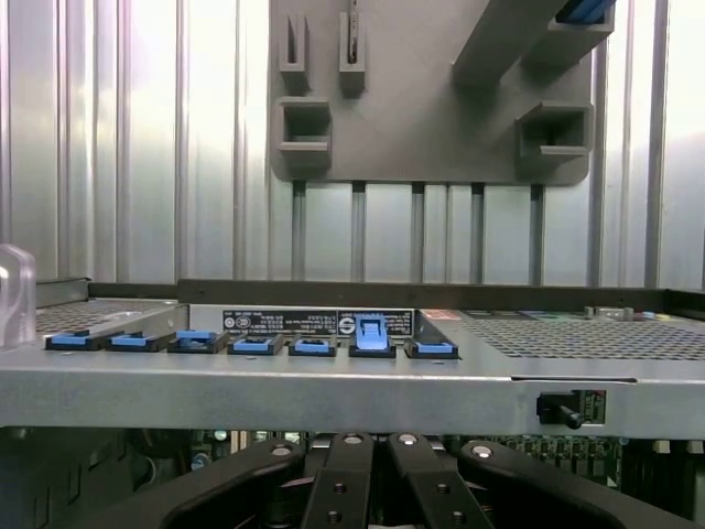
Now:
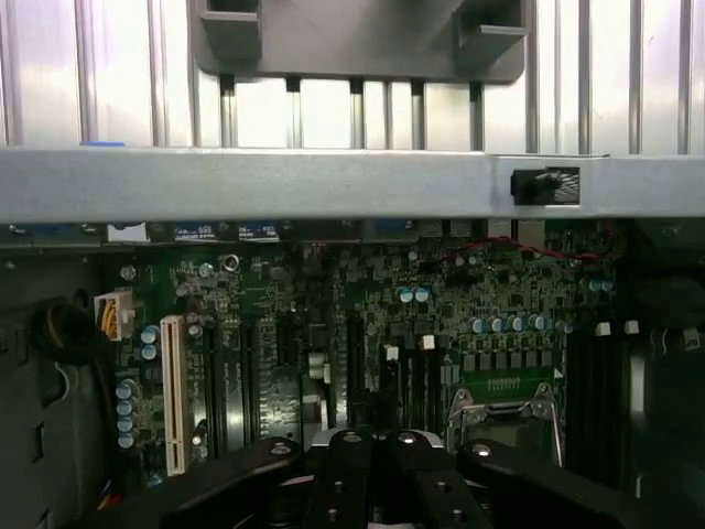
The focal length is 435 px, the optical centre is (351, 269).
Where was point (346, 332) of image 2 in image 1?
hidden
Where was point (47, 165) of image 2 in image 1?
[154, 384]
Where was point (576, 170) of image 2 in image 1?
[602, 392]
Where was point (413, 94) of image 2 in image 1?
[473, 194]
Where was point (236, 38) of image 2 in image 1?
[308, 158]
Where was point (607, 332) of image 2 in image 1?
[666, 450]
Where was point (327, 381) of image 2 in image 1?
hidden
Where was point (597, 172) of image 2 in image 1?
[623, 395]
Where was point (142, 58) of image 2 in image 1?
[228, 168]
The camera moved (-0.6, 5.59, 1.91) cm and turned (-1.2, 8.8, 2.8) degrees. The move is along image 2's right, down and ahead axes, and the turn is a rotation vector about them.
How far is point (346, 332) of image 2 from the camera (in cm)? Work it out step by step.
In image 1: hidden, so can't triangulate
Depth by eye ≈ 25.8 cm
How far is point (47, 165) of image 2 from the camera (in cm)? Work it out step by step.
In image 1: (154, 384)
Lens distortion: small
Without the rotation = (154, 384) rotated by (1.2, -8.8, -2.8) degrees = (75, 396)
Parallax in y = 396 - 165 = 231 px
Pixels from centre = 396 - 269 = 127 px
Depth = (focal length · move down - pixels from centre · move ahead) / parallax = (435 · 5.59 - 127 · 1.91) / 231 = (2431.65 - 242.57) / 231 = 2189.08 / 231 = 9.5 cm
